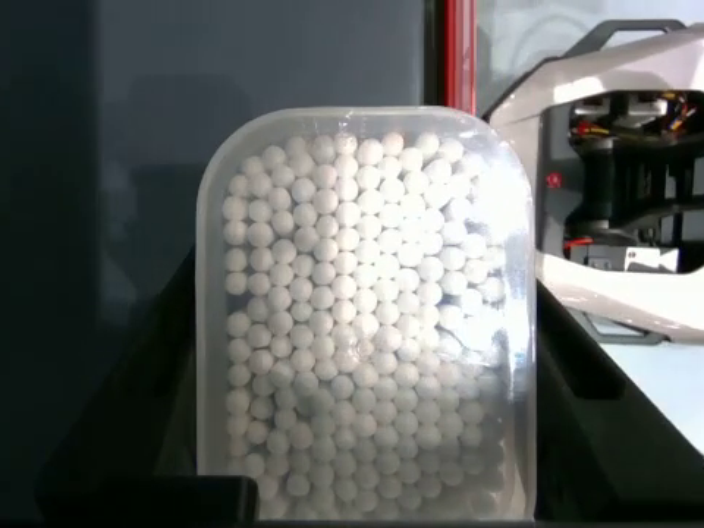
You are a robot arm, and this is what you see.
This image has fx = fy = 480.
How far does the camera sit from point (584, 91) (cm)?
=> 85 centimeters
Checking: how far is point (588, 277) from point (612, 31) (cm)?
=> 45 centimeters
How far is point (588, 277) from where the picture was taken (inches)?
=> 34 inches
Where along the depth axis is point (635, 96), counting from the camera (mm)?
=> 883 millimeters
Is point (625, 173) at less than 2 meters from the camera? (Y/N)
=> Y
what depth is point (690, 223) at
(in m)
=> 0.90 meters
